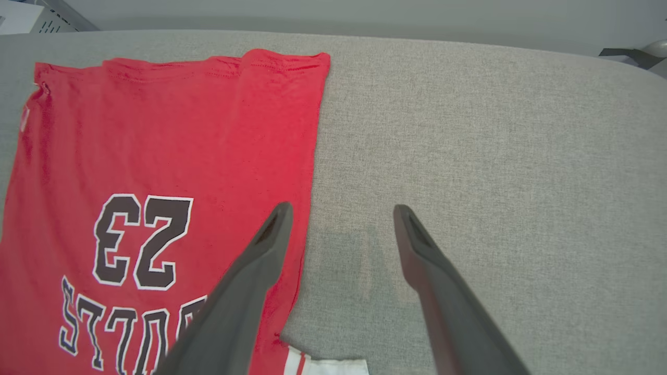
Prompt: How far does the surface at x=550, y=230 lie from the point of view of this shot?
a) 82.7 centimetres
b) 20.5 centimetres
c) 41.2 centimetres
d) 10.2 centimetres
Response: b)

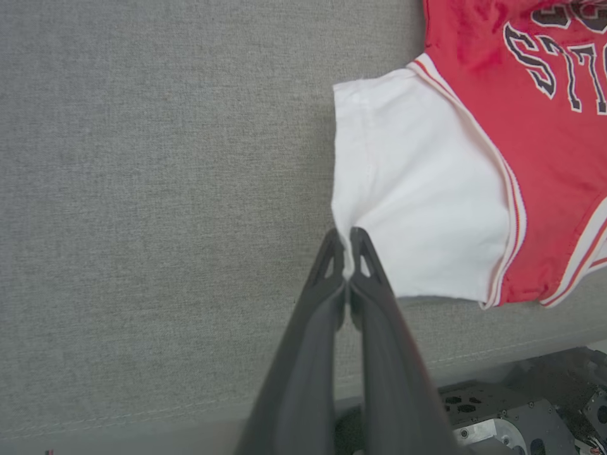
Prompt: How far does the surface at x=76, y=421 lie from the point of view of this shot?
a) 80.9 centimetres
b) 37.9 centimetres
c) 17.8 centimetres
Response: c)

